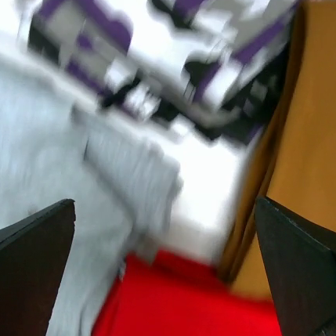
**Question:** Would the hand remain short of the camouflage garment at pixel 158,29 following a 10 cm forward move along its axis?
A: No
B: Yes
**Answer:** B

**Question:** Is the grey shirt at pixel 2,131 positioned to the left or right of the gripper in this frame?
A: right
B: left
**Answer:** B

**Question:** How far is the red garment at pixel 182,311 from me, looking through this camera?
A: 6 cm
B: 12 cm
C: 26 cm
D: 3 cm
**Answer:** C

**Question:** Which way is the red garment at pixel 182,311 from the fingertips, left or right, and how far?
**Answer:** 1 cm right

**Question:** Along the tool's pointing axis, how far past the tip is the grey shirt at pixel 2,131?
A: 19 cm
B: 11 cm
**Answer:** B

